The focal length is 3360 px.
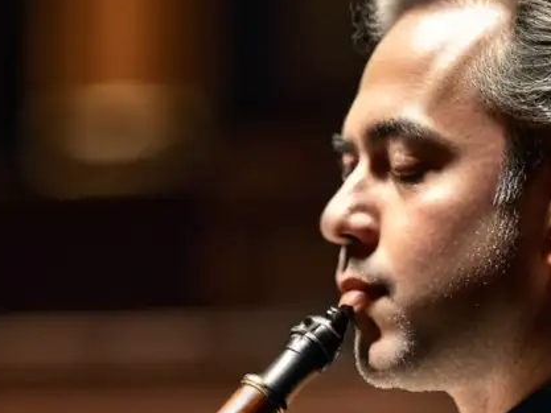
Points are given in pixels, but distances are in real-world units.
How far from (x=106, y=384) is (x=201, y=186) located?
1659 mm

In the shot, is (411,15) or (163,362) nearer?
(411,15)

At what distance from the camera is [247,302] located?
9.67 metres

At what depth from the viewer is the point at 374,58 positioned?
330 centimetres

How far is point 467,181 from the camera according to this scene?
9.96 ft

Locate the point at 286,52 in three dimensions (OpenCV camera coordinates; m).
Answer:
(0.03, -0.48, 10.40)

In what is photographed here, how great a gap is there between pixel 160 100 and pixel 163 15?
35cm

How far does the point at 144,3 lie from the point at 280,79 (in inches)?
19.0

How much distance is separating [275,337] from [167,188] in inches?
56.5

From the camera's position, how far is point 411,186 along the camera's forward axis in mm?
3074

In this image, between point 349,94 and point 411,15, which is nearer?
point 411,15

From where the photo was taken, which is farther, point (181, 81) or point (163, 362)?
point (181, 81)

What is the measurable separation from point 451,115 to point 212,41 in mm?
7359

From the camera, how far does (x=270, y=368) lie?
128 inches

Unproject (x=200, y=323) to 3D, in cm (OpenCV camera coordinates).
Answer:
(-20, 32, 901)

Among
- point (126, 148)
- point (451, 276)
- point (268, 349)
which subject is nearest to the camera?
point (451, 276)

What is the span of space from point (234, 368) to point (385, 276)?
5.05 m

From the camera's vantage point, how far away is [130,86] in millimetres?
10238

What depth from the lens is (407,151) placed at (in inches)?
121

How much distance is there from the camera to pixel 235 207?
974 cm

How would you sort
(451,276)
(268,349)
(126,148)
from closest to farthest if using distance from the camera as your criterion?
(451,276), (268,349), (126,148)

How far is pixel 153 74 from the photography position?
33.7 feet

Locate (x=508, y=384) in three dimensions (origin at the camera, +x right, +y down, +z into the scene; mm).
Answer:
(213, 163, 3076)
